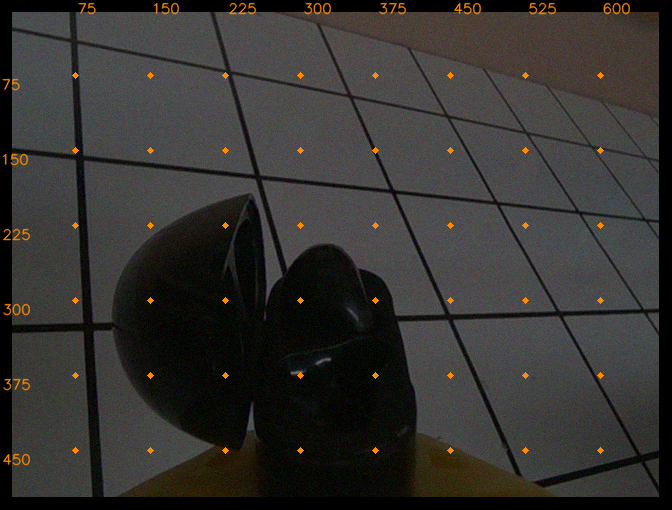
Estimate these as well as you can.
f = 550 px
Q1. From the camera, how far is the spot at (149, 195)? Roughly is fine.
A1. approx. 28 cm

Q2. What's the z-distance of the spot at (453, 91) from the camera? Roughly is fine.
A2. approx. 52 cm

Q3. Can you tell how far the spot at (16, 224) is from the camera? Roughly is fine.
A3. approx. 24 cm

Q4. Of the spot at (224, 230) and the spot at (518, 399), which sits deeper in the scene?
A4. the spot at (518, 399)

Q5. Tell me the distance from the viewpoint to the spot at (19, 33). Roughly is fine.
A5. approx. 32 cm

